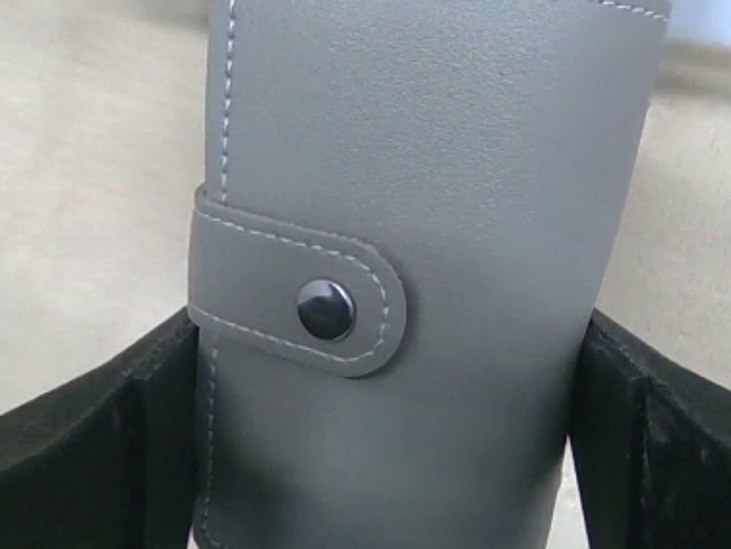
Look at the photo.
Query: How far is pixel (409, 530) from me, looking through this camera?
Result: 12.2 centimetres.
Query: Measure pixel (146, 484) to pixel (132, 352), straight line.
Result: 2.3 centimetres.
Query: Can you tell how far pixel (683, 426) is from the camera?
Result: 8.6 centimetres.
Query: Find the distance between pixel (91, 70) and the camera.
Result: 21.4 centimetres.
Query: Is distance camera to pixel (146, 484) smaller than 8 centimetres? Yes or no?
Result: No.
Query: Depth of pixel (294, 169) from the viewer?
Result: 11.4 centimetres.
